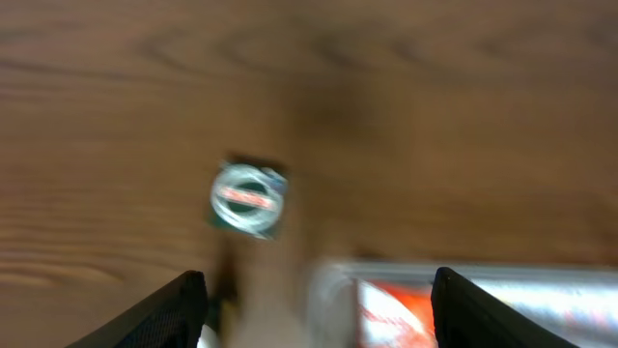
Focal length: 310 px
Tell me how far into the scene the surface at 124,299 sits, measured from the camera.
29.4 centimeters

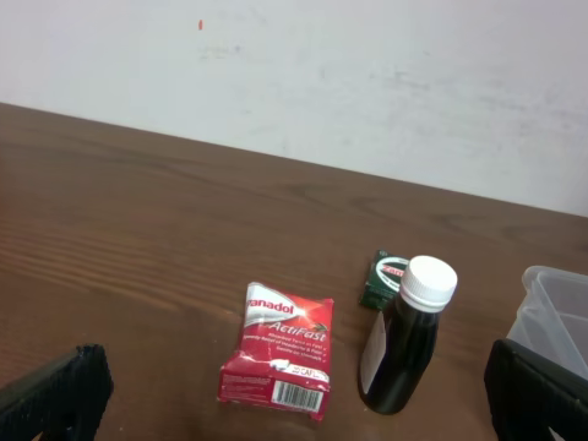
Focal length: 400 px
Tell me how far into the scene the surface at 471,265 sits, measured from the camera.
45.3 centimeters

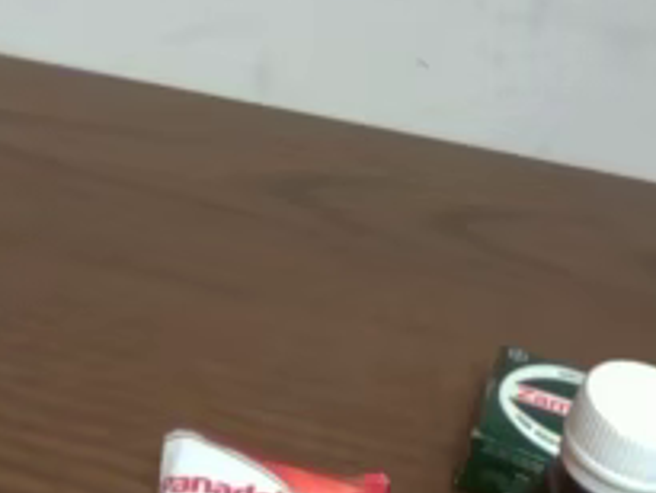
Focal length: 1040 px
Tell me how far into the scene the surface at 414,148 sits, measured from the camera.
61.3 centimeters

